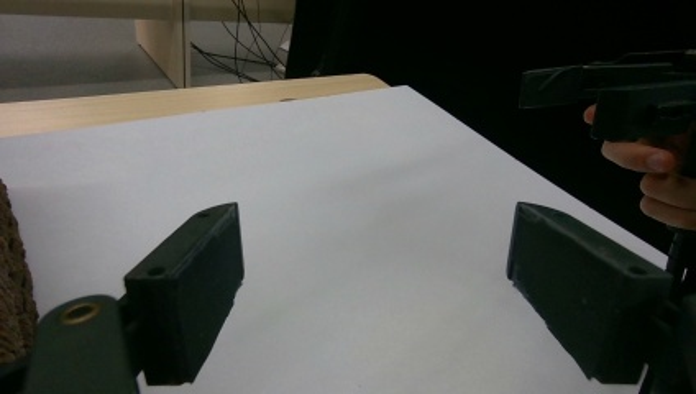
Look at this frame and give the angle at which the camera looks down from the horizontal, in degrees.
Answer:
39
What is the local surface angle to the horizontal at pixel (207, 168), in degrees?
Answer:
0
